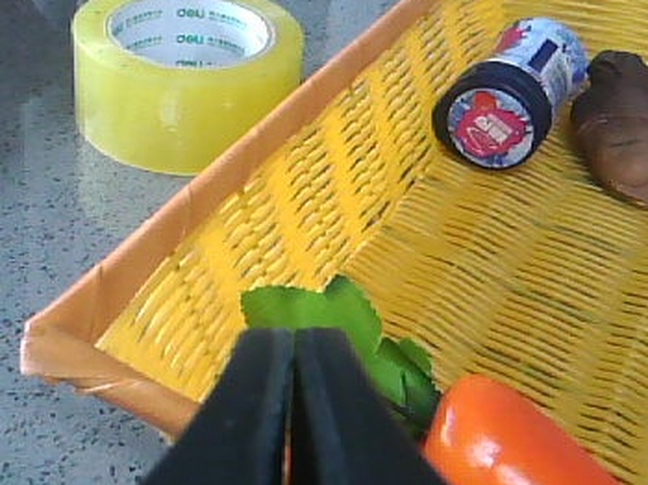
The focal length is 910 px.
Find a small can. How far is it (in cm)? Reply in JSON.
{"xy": [495, 115], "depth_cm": 40.0}
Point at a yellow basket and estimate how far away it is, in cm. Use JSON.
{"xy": [643, 323], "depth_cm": 34.9}
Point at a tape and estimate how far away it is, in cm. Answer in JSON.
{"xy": [162, 73], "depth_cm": 40.1}
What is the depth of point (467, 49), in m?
0.46
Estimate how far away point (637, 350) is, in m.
0.34
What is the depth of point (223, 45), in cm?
47.4
